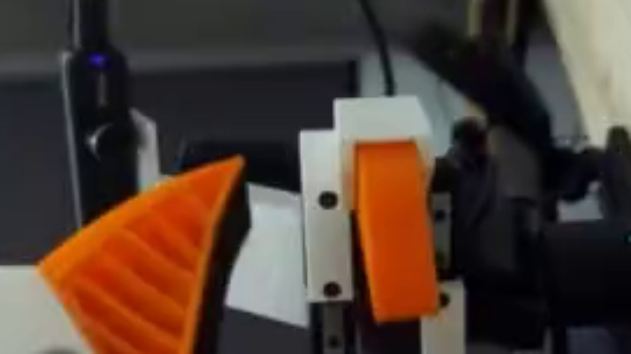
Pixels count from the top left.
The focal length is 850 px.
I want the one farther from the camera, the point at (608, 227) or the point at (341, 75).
point at (341, 75)
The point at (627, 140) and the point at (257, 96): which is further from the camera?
point at (257, 96)
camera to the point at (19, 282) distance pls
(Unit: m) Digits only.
0.168
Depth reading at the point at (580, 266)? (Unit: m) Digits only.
0.464
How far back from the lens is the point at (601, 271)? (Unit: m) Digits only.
0.462
